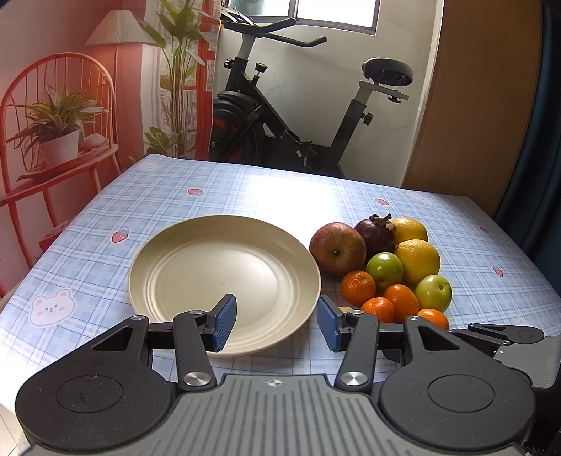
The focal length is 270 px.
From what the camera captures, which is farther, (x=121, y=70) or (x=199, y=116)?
(x=199, y=116)

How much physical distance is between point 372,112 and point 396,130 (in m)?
0.152

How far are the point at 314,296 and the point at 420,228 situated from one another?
19.6cm

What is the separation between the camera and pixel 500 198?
1.932 feet

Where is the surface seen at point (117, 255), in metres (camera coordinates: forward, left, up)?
(0.284, 0.203, -0.033)

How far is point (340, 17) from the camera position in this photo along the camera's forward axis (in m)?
1.122

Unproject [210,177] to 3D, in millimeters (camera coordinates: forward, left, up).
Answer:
(492, 135, 98)

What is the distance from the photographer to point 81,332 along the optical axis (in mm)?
190

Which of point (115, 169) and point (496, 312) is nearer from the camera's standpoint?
point (496, 312)

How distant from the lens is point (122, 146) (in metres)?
0.776

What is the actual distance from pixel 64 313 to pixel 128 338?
0.214 meters

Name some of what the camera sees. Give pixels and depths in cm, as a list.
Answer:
- red apple (337, 248): 28.1 cm
- mangosteen (375, 233): 31.2 cm
- table (245, 196): 44.6 cm
- cream plate (196, 245): 31.1 cm
- exercise bike (266, 110): 112.8 cm
- potted plant (57, 139): 52.6 cm

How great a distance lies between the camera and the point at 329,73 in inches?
46.53

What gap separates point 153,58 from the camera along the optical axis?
0.719 metres

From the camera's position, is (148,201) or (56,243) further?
(148,201)

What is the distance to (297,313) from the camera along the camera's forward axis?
24.0 cm

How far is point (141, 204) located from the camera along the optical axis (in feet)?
1.263

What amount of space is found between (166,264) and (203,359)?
234mm
